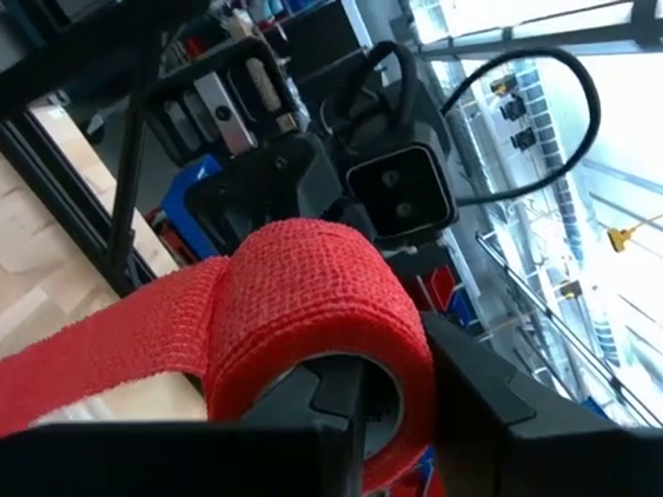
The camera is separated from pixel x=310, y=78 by 4.2m.
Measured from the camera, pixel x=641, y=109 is 3.0m away.
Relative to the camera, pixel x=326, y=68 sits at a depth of 4.2m.
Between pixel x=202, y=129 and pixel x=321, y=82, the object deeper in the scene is pixel x=321, y=82.
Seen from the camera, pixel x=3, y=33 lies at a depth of 2.1m.
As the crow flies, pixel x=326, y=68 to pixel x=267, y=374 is 4.5m.
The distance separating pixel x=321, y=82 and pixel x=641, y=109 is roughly 2.7m.
